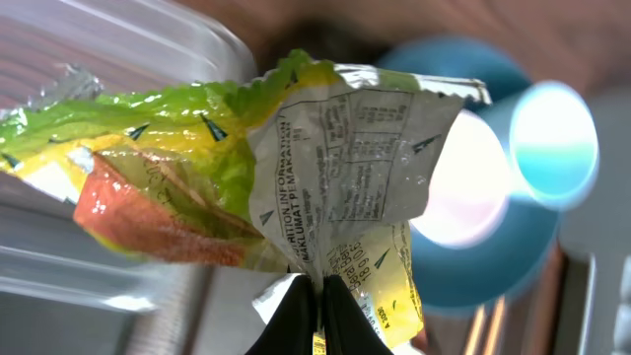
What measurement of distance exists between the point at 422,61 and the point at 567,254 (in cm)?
25.2

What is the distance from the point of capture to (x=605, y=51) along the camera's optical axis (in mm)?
345

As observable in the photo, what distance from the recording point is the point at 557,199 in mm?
206

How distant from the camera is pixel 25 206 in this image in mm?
201

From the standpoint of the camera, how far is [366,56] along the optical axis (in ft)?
0.88

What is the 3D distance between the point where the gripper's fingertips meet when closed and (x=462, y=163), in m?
0.14

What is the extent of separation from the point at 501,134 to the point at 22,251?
12.37 inches

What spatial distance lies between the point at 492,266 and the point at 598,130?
18.7cm

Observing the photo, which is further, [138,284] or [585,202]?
[585,202]

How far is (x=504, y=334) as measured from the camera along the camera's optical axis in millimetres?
297

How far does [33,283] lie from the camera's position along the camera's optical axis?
0.665ft

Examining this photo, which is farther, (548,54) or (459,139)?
(548,54)

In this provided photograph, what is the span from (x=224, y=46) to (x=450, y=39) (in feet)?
0.66

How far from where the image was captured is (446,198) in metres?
0.20

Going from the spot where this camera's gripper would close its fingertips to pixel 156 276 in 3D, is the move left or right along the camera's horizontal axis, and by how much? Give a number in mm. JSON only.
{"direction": "left", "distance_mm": 112}

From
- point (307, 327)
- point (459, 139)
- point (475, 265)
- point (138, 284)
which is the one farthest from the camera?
point (475, 265)

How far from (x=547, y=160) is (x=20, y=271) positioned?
359 mm

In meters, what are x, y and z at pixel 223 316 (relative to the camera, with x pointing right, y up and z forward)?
(-0.069, -0.100, 0.233)

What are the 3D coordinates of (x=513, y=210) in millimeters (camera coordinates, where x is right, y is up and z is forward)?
(169, -28, 276)

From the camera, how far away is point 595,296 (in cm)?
28.3

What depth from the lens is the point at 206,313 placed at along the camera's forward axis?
0.752ft

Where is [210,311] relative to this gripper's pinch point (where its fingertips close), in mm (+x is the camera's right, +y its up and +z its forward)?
(-77, -62, 135)

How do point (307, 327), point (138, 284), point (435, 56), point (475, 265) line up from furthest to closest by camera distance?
point (475, 265)
point (435, 56)
point (138, 284)
point (307, 327)

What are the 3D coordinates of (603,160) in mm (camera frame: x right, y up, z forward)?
(272, 17, 301)

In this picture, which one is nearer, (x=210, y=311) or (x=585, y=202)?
(x=210, y=311)

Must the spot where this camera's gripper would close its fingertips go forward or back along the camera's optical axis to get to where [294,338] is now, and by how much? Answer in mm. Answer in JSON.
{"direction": "back", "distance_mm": 36}

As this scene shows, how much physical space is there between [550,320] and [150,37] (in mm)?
435
